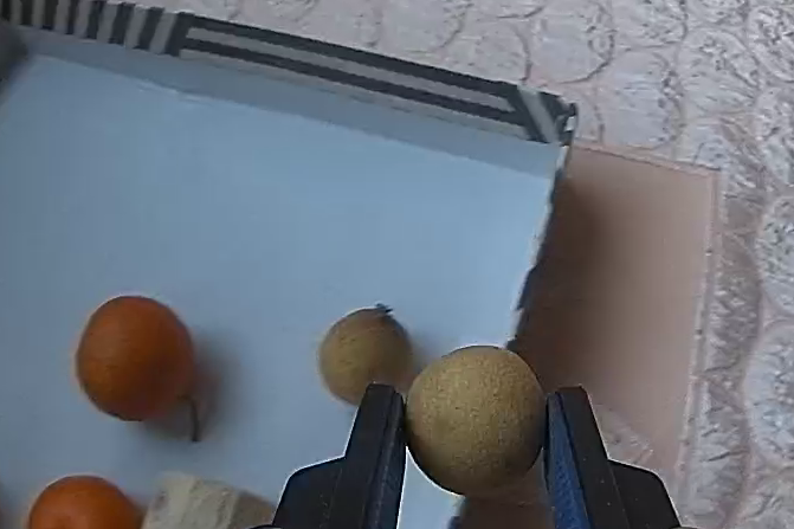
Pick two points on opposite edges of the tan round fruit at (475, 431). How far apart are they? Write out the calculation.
Actual span ≈ 2.5 cm
Endpoints: (475, 347), (475, 495)
Span in the image = 495 - 347 = 148 px
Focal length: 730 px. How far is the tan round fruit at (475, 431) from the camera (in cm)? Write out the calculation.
Distance from the camera = focal length · actual span / span in the image = 730 · 2.5 / 148 = 12.3 cm
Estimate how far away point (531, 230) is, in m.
0.21
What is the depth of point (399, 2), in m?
0.26
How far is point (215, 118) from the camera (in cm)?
23.2
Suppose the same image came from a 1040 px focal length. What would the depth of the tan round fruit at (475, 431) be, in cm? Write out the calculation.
Distance from the camera = focal length · actual span / span in the image = 1040 · 2.5 / 148 = 17.6 cm
